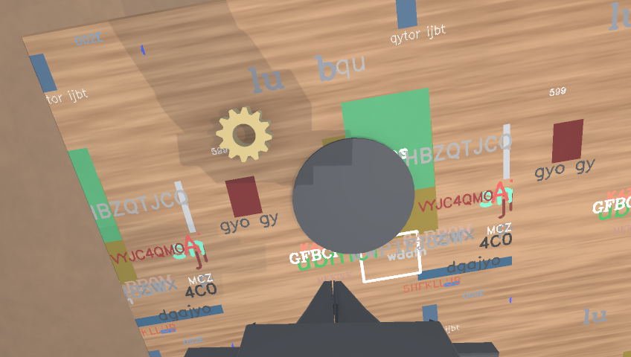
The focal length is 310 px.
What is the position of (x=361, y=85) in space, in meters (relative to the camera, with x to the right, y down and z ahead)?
(0.034, -0.069, 0.233)

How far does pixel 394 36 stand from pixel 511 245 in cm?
20.5

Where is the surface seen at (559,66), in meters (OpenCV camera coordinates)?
(0.183, -0.084, 0.234)

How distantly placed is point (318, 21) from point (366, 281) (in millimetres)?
217

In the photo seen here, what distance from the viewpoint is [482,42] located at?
0.746 feet

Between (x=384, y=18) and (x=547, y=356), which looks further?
(x=547, y=356)

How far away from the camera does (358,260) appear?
10.81 inches

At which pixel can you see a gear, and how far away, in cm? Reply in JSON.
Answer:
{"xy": [236, 142], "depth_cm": 23.0}

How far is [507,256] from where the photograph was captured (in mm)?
278

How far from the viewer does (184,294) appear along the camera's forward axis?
0.278 m

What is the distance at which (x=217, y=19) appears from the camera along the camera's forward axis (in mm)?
217

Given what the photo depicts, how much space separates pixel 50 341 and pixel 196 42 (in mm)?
1445

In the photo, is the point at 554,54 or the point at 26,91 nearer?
the point at 554,54

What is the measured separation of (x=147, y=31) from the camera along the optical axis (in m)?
0.218

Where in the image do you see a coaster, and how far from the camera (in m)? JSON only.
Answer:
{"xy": [353, 195], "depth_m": 0.253}

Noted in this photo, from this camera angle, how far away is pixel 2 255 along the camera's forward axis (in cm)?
103.5

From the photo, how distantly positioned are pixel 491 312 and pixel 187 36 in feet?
1.151

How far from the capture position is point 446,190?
0.849 ft

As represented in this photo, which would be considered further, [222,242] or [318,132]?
[222,242]
